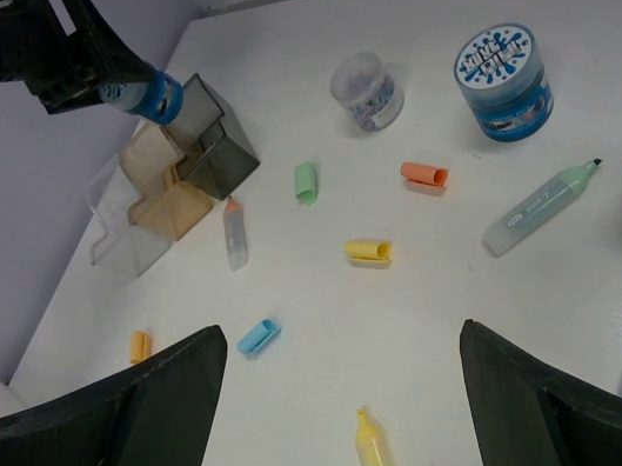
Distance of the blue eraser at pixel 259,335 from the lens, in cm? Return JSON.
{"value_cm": 45.6}
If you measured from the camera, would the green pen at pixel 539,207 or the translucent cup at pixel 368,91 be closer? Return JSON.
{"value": "green pen"}
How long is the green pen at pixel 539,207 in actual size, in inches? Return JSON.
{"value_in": 4.1}
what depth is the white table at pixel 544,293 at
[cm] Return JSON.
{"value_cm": 34.1}
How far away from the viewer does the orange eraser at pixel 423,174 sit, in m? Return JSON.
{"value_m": 0.415}
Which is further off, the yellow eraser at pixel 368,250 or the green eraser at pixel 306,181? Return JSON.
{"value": "green eraser"}
